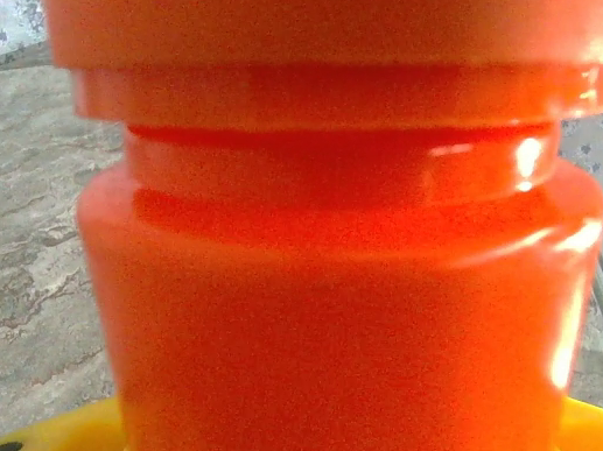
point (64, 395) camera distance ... 10.5 inches.
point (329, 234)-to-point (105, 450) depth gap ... 1.0 inches.
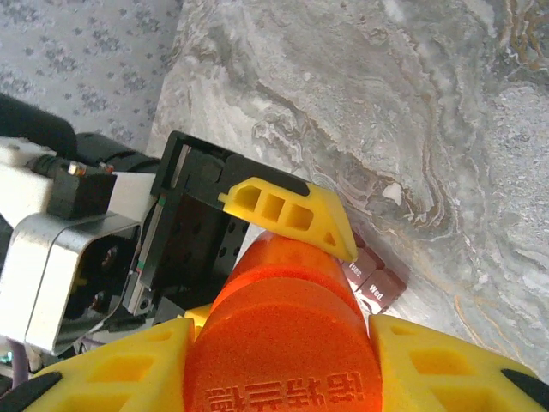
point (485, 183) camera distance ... 10.6 inches.
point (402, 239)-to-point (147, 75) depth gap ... 14.8 inches.
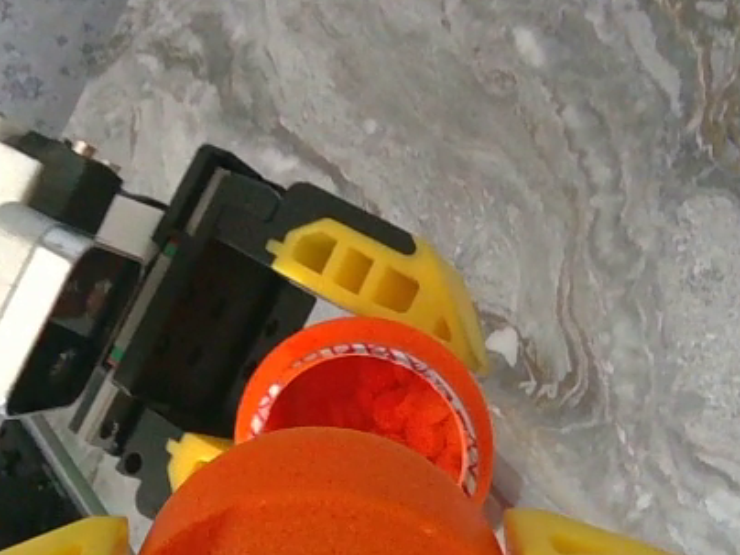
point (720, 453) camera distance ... 13.4 inches.
